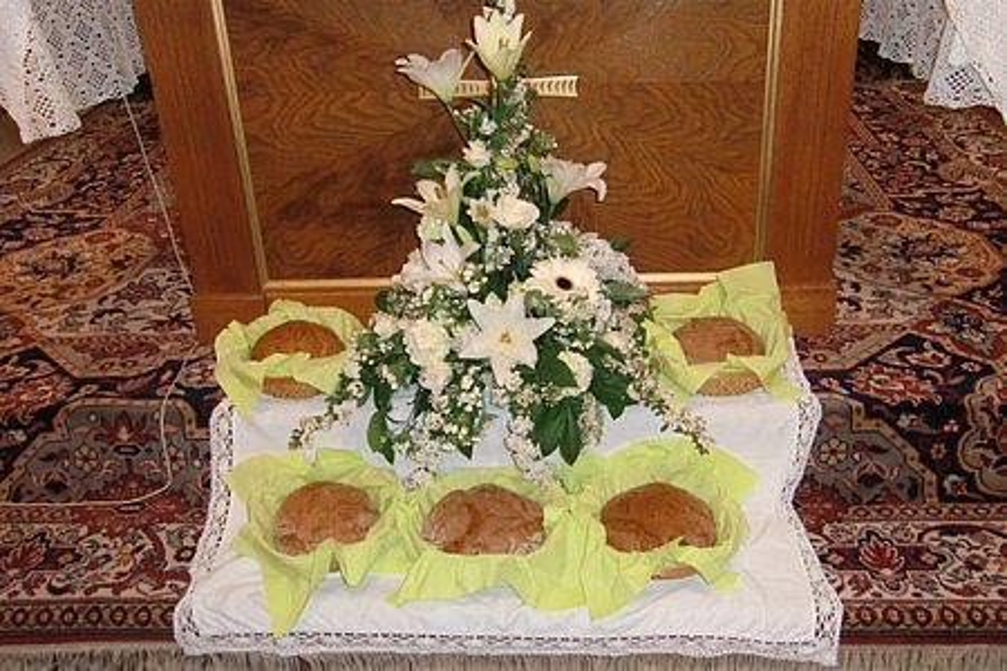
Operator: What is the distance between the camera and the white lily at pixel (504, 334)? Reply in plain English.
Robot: That's 2.8 m.
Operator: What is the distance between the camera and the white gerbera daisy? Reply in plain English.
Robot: That's 2.8 m.
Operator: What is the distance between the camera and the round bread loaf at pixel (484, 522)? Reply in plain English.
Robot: That's 2.9 m.
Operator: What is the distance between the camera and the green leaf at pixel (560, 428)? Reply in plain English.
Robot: That's 2.9 m.
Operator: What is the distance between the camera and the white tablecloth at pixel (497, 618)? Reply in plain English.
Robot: That's 2.8 m.
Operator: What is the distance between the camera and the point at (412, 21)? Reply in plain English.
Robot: That's 3.4 m.
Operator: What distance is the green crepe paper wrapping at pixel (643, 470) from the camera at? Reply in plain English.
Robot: Somewhere near 3.0 m.
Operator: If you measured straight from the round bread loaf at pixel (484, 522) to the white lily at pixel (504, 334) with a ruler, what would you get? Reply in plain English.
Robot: Close to 0.3 m.
